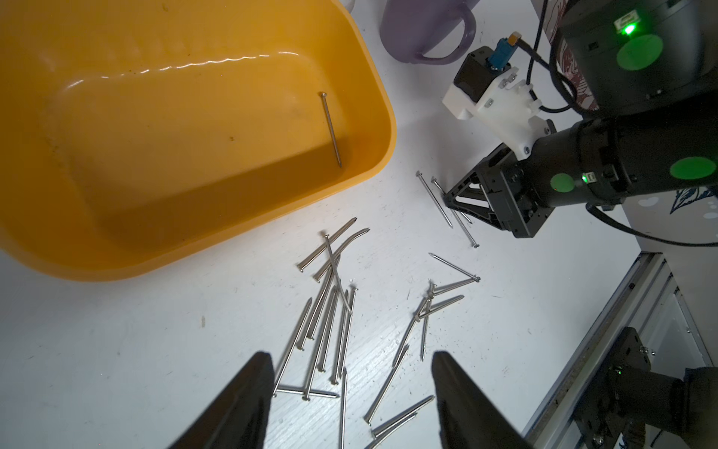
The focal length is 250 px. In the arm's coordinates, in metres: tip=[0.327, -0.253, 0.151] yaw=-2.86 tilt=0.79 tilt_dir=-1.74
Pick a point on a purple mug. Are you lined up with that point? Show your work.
Purple mug: at (417, 22)
Where the gripper would land, going straight down: (291, 317)
Error right in the picture ≈ 0.104 m
Error up in the picture ≈ 0.274 m
Picture right, in the arm's axes = (cos(yaw), sin(yaw)) = (cos(-2.86), sin(-2.86)) = (-0.961, -0.278)
Picture up, in the arm's axes = (-sin(yaw), cos(yaw)) = (0.278, -0.961)
Move = error right × picture right + error up × picture up = 0.104 × (-0.961, -0.278) + 0.274 × (0.278, -0.961) = (-0.024, -0.292) m
New position = tip + move = (0.327, -0.253) + (-0.024, -0.292) = (0.303, -0.545) m
Length of the move = √((-0.024)² + (-0.292)²) = 0.293 m
Lined up (within 0.02 m)? 0.293 ≥ 0.02, so no
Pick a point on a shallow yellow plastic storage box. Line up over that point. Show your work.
Shallow yellow plastic storage box: at (165, 139)
Where the gripper would land, going straight down: (291, 317)
Error right in the picture ≈ -0.107 m
Error up in the picture ≈ 0.131 m
Picture right, in the arm's axes = (cos(yaw), sin(yaw)) = (cos(-2.86), sin(-2.86)) = (-0.961, -0.278)
Picture up, in the arm's axes = (-sin(yaw), cos(yaw)) = (0.278, -0.961)
Move = error right × picture right + error up × picture up = -0.107 × (-0.961, -0.278) + 0.131 × (0.278, -0.961) = (0.139, -0.096) m
New position = tip + move = (0.327, -0.253) + (0.139, -0.096) = (0.466, -0.349) m
Length of the move = √(0.139² + (-0.096)²) = 0.169 m
Lined up before moving (within 0.02 m)? 0.169 ≥ 0.02, so no
